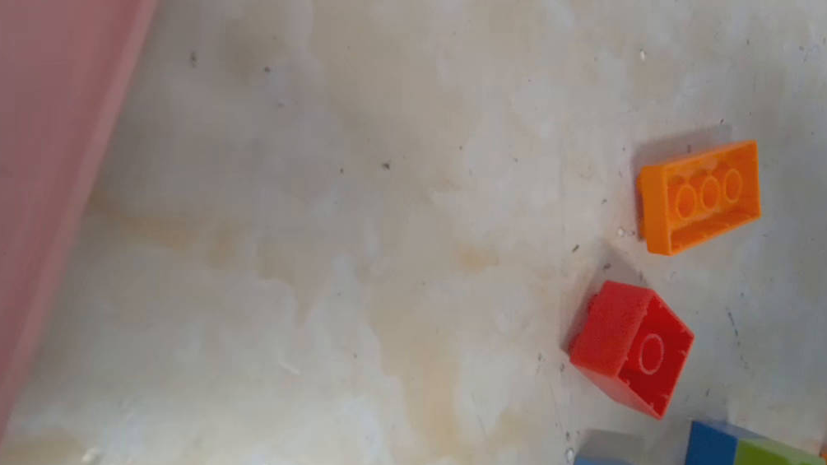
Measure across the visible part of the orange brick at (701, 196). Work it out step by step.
Actual size ~ 3.2 cm
Opposite edges: (691, 156), (712, 236)
Apparent size = sqrt((712 - 691)**2 + (236 - 156)**2) = 83 px
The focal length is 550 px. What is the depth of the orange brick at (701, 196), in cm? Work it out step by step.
Distance = focal length * actual size / apparent size = 550 * 3.2 / 83 = 21.2 cm
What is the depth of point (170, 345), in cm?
13.0
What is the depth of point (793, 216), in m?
0.272
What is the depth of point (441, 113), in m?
0.166
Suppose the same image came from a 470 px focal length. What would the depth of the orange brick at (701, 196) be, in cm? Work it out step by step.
Distance = focal length * actual size / apparent size = 470 * 3.2 / 83 = 18.1 cm
